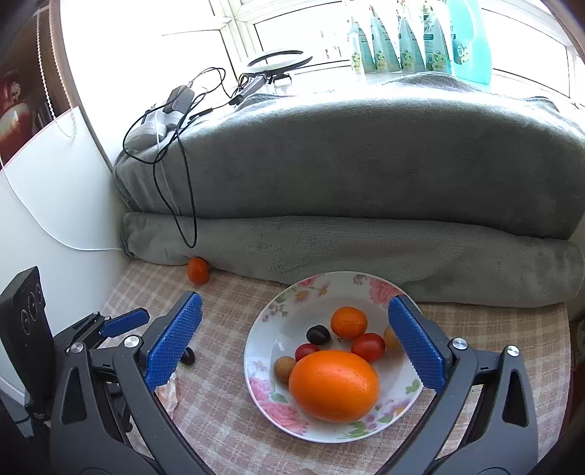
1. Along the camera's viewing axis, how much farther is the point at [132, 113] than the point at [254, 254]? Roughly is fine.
I'd say 0.12 m.
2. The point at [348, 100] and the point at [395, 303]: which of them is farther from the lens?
The point at [348, 100].
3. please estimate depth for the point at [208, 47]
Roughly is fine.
Roughly 0.64 m.
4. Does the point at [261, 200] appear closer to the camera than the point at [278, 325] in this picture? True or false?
False.
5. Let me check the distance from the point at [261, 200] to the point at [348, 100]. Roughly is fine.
Somewhere around 0.16 m.
